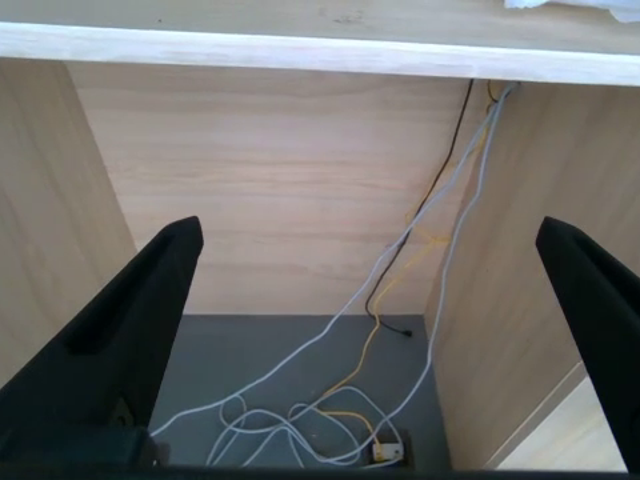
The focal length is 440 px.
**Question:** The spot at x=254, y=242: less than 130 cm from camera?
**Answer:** yes

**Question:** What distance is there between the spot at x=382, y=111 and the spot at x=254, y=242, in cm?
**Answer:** 41.4 cm

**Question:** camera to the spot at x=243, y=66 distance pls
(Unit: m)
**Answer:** 0.270 m

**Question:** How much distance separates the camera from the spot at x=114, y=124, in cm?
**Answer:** 79.0 cm

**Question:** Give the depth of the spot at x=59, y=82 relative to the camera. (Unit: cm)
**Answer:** 70.1 cm

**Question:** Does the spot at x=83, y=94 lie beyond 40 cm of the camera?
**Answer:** yes

